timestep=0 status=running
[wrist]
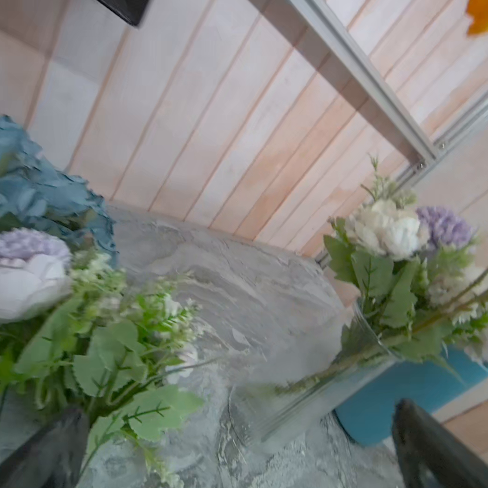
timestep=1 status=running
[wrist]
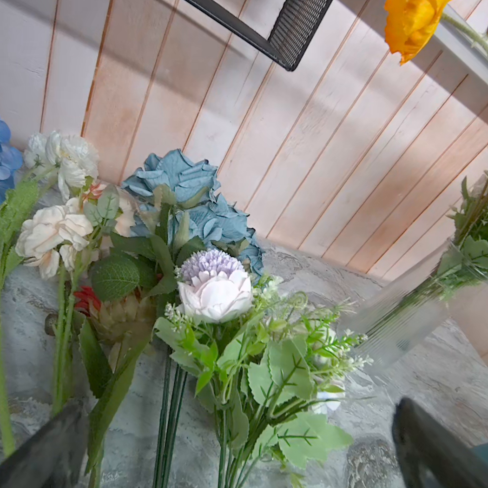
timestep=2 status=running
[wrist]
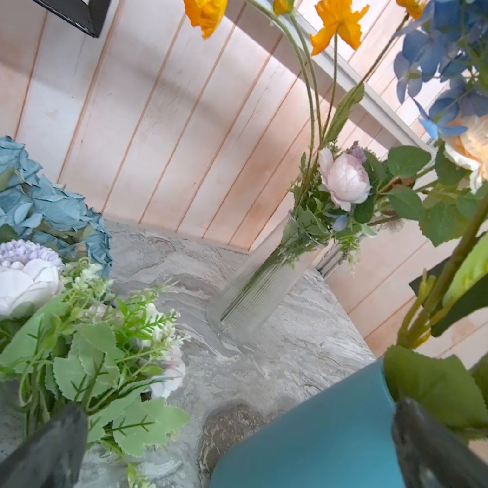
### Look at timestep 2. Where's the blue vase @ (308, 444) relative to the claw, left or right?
right

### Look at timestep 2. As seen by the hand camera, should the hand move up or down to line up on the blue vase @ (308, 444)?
down

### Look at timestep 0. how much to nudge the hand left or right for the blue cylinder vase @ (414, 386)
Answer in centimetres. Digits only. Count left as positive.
-24.8

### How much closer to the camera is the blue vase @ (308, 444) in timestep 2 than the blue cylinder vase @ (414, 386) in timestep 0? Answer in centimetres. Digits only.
19.5

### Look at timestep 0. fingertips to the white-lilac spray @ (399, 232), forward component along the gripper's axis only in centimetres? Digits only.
16.4

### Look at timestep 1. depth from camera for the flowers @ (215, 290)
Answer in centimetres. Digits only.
22.0

